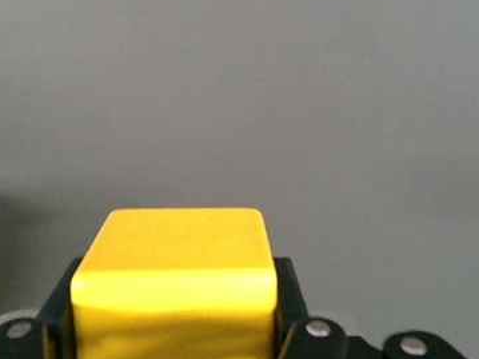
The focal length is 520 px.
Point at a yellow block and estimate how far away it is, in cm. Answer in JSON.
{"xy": [172, 286], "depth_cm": 12.1}
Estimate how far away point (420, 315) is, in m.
0.564
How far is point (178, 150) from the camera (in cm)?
53.1
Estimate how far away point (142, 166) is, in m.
0.535
